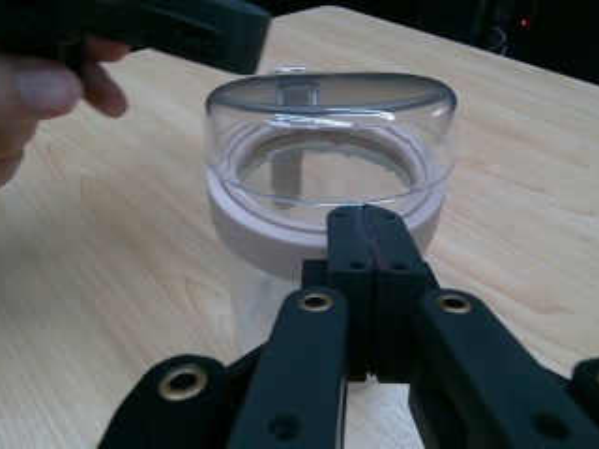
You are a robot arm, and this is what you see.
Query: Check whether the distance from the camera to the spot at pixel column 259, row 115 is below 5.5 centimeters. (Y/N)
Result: N
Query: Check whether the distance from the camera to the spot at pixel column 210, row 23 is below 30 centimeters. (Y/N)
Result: Y
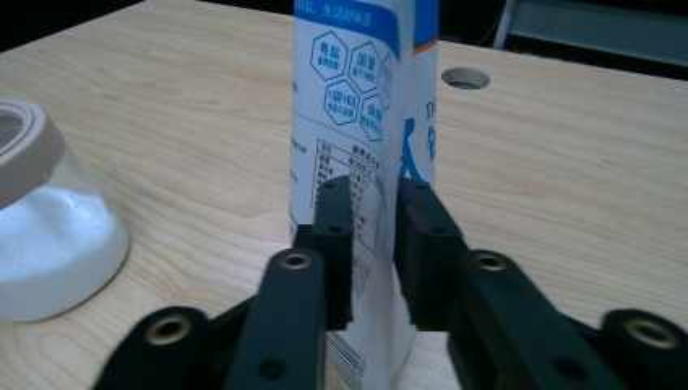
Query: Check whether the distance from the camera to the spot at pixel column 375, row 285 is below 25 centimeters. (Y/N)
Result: Y
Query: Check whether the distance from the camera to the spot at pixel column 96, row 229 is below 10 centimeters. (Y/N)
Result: N
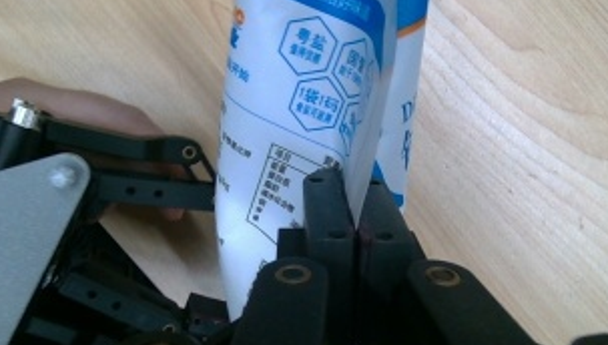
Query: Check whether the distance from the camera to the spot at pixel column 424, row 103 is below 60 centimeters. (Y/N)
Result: Y
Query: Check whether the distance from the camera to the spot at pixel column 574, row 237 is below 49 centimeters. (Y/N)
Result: Y
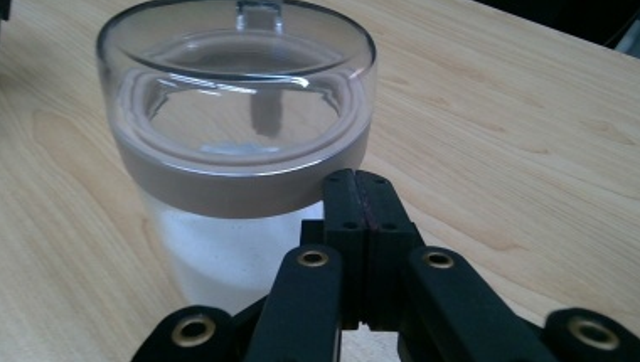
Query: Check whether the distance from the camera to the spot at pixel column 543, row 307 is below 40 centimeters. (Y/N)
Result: Y
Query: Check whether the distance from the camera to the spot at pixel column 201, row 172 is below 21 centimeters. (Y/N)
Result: Y
